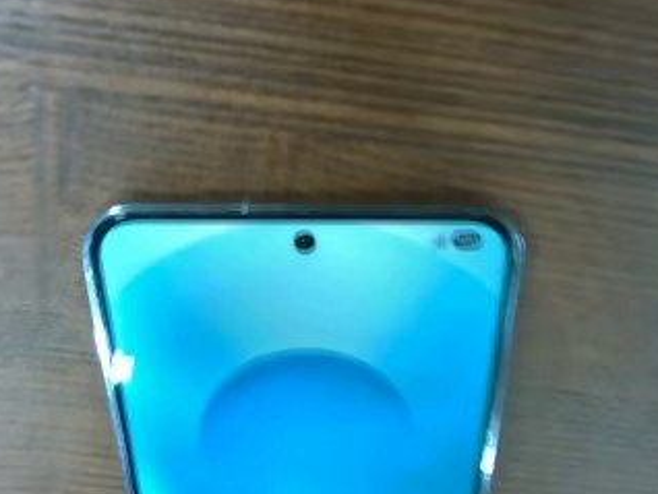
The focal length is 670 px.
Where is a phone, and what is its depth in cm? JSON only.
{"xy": [305, 325], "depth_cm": 12.0}
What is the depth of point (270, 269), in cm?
11.5
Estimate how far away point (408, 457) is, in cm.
13.3
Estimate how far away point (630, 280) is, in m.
0.127
